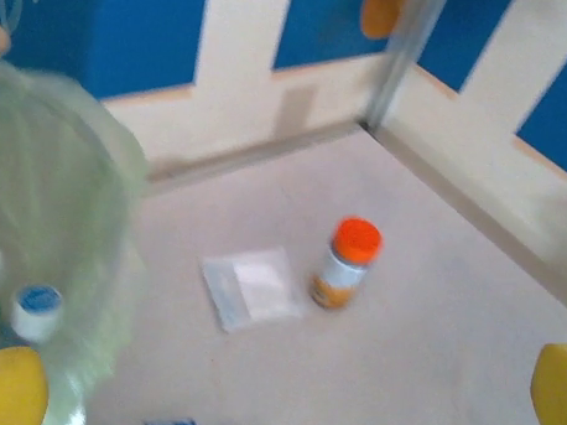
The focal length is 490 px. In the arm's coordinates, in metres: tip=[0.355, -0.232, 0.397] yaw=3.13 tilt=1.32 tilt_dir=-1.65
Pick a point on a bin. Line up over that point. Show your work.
Bin: pixel (124, 160)
Going straight down, the gripper lands: below the image
Error right in the image: about -0.066 m
Error up in the image: about 0.160 m
Image right, in the arm's axes = (cos(yaw), sin(yaw)) = (cos(3.13), sin(3.13)) = (-1.000, 0.012)
Image up, in the arm's axes = (-sin(yaw), cos(yaw)) = (-0.012, -1.000)
Move = error right * image right + error up * image up = -0.066 * (-1.000, 0.012) + 0.160 * (-0.012, -1.000) = (0.064, -0.161) m
Target = tip + move = (0.355, -0.232) + (0.064, -0.161) = (0.419, -0.393) m
Length of the move = sqrt(0.064^2 + (-0.161)^2) = 0.173 m
Already lined up (within 0.02 m)? 0.173 >= 0.02, so no
